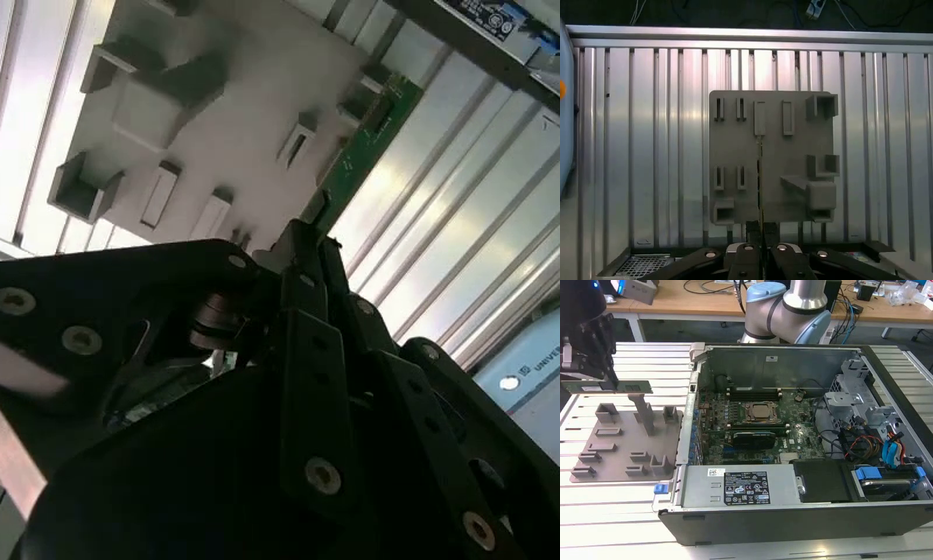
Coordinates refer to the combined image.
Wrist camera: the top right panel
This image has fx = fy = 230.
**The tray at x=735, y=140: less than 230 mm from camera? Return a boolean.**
false

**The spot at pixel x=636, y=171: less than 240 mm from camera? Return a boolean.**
false

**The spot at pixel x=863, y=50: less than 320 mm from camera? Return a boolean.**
false

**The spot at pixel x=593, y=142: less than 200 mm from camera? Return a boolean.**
false

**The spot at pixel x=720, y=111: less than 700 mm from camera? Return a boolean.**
true

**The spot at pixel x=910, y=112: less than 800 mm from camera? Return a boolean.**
true

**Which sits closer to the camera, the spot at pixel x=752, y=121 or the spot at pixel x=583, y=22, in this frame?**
the spot at pixel x=752, y=121

